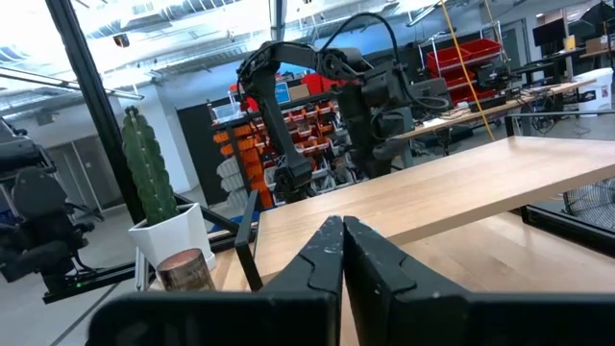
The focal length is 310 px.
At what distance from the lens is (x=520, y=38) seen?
15.870 feet

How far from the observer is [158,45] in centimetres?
457.8

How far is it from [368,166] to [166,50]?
4942 millimetres

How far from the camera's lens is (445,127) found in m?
2.371

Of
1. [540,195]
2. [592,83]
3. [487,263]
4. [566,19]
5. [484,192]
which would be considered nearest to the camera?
[540,195]

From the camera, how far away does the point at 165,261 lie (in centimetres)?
52.4

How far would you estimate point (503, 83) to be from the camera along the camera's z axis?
10.296 ft

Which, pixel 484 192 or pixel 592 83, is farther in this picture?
pixel 592 83

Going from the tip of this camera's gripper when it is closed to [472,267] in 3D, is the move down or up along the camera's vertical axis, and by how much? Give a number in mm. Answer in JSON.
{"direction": "down", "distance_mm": 111}

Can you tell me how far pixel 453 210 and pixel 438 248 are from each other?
0.254 m

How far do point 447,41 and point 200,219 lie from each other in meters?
5.166

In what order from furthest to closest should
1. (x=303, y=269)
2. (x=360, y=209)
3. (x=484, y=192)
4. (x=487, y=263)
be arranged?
(x=487, y=263), (x=360, y=209), (x=484, y=192), (x=303, y=269)

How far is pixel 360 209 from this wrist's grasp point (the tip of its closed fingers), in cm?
24.6

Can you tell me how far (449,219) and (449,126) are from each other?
7.678 ft

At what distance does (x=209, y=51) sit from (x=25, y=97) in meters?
2.752

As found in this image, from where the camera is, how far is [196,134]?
4.668 meters

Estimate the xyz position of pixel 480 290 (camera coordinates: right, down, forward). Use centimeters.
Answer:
(21.2, 14.3, 38.3)

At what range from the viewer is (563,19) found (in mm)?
4455

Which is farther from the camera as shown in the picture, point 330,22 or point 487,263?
point 330,22

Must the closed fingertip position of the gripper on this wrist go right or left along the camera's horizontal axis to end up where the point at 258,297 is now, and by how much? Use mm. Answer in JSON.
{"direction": "left", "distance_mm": 16}

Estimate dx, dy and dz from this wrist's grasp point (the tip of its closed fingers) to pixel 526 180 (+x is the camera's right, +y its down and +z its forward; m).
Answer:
(0.199, -0.014, 0.190)

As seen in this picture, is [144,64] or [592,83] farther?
[144,64]

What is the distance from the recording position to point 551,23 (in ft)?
14.897

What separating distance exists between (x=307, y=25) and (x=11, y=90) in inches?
163.57

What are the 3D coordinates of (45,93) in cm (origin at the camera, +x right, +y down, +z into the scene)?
(-389.5, -120.2, 456.5)

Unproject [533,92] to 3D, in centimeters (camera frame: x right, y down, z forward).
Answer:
(186.5, -68.4, 256.7)

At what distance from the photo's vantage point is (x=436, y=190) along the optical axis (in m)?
0.338
